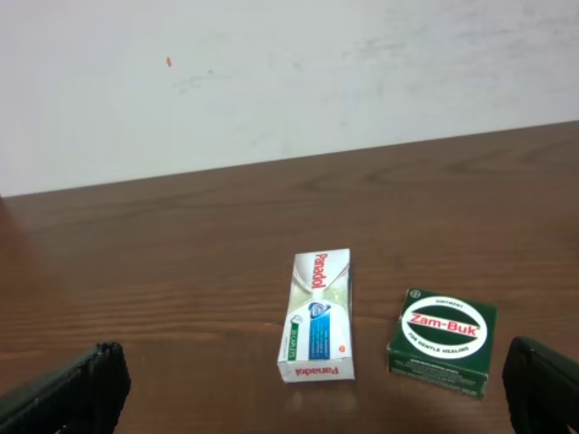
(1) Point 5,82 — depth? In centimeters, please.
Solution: 58 cm
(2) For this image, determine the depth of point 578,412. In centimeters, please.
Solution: 7 cm
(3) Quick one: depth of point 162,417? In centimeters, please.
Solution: 27 cm
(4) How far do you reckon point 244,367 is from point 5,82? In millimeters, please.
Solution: 557 mm
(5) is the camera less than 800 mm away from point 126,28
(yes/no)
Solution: yes
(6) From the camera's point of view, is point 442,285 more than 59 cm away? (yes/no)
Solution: no
